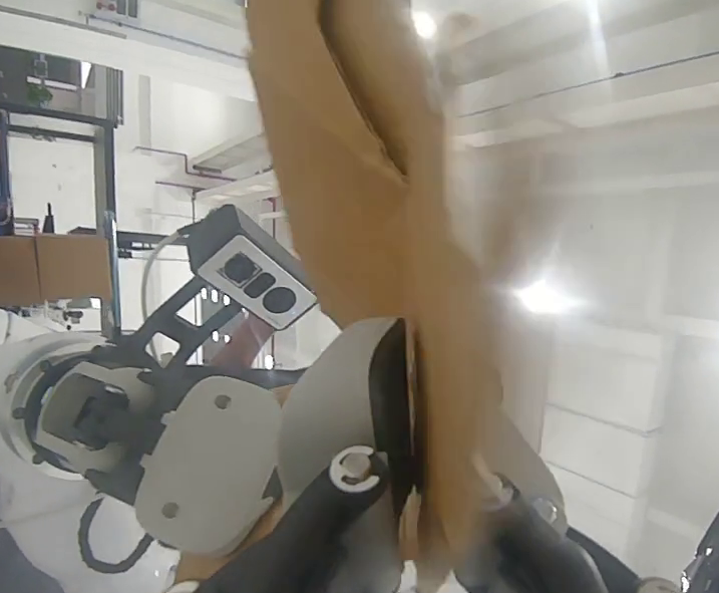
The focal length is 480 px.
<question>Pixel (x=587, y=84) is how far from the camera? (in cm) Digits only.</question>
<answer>538.5</answer>
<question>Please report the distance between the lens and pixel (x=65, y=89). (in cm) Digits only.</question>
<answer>721.4</answer>
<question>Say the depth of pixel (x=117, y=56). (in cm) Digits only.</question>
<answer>590.5</answer>
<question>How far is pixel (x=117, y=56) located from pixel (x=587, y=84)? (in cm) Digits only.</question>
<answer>519.3</answer>
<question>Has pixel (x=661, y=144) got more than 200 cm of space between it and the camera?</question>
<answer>yep</answer>
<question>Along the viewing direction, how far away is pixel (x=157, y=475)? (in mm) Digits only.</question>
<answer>182</answer>
